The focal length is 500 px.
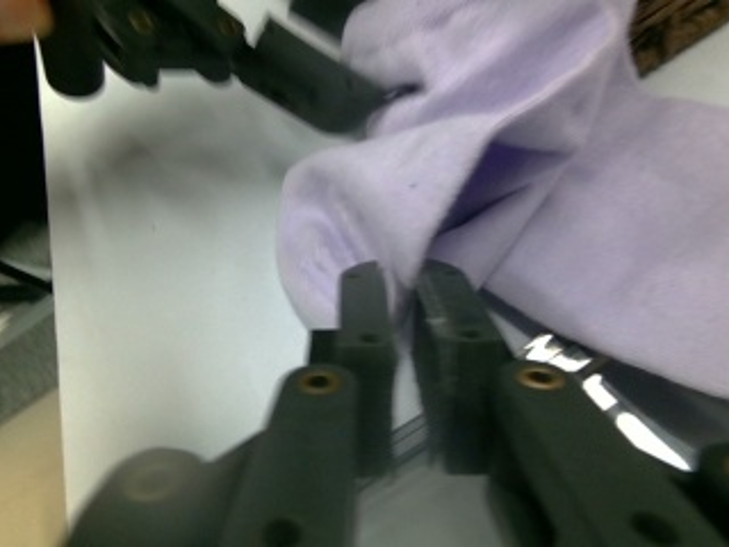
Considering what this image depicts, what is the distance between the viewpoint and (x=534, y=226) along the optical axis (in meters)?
0.120

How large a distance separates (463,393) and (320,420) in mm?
24

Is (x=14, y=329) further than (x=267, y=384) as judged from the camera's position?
Yes

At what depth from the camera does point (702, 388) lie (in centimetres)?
9.6

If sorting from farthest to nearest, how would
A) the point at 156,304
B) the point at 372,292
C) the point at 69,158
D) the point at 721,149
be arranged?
the point at 69,158
the point at 156,304
the point at 721,149
the point at 372,292

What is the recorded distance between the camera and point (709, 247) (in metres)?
0.102

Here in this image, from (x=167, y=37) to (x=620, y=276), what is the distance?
4.95 inches

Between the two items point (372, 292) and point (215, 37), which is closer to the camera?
point (372, 292)

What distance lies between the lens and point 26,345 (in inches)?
48.45

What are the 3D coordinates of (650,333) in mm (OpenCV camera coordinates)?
(54, 11, 95)

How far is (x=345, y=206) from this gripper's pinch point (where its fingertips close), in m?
0.025

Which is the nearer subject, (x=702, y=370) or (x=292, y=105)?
(x=702, y=370)

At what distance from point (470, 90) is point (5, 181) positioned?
1738 millimetres

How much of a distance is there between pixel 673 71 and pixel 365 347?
141 millimetres

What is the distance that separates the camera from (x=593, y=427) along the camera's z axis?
0.058 meters

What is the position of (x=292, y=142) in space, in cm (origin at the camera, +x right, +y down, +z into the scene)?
(-2.8, -5.1, 19.4)

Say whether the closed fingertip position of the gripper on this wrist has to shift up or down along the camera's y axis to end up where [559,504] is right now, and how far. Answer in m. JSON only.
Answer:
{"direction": "down", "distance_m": 0.017}

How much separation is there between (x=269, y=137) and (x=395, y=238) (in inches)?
4.69

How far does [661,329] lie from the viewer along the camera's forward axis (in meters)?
0.101

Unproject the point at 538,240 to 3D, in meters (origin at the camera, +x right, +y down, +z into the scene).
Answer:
(0.041, -0.008, 0.117)

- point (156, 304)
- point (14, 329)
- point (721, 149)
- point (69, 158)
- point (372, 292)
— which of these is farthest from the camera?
point (14, 329)

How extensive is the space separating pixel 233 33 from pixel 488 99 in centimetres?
7.6

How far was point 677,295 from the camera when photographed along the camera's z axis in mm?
106

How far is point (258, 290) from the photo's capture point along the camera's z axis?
6.17 inches

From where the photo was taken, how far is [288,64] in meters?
0.141

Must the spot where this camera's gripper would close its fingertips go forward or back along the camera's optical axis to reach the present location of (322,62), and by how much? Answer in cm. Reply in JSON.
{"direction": "forward", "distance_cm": 2.2}

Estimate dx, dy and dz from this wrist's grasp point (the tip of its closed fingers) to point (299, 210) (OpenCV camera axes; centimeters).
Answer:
(-2.3, -2.2, 1.3)
